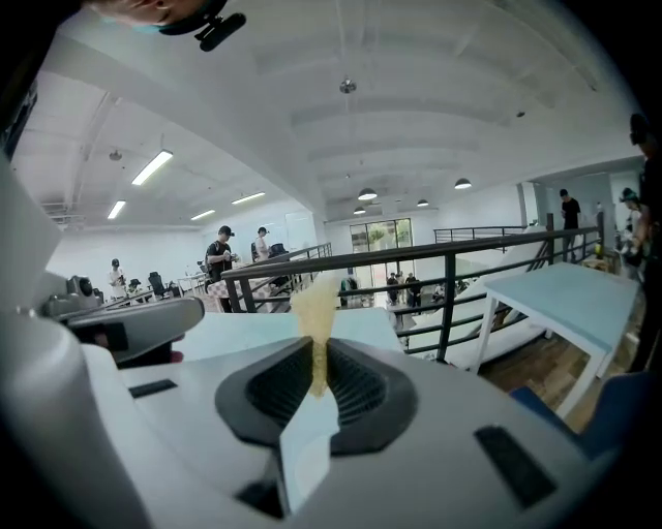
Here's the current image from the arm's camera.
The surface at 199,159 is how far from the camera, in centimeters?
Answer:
About 266.5 cm
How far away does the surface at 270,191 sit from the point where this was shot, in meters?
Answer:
About 4.886 m
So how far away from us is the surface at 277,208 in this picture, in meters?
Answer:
About 5.149 m
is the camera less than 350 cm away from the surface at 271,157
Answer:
Yes
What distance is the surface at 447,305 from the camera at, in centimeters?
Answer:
About 83.4 cm
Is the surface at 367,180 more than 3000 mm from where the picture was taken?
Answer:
Yes
